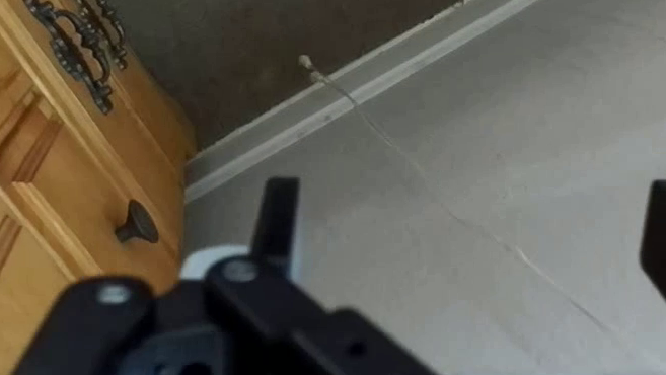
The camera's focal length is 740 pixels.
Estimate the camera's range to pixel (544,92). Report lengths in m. Estimated at 0.676 meters.
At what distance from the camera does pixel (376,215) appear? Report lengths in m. The camera is 0.643 meters from pixel (376,215).
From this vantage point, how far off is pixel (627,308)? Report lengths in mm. Pixel (627,308) sits about 425 millimeters away.
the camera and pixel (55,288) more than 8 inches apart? yep
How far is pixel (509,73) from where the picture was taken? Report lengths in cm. It's about 73.8 centimeters away.
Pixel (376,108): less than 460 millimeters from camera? nope
